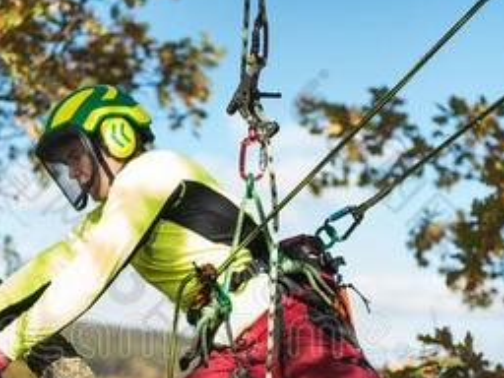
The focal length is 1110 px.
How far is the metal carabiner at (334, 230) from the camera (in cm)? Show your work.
Edges: (362, 205), (322, 246)
Real size: about 17.1 cm
Size in the image = sqrt((362 - 322)^2 + (246 - 205)^2) = 57 px
Distance = focal length * real size / size in the image = 1110 * 17.1 / 57 = 333.0 cm
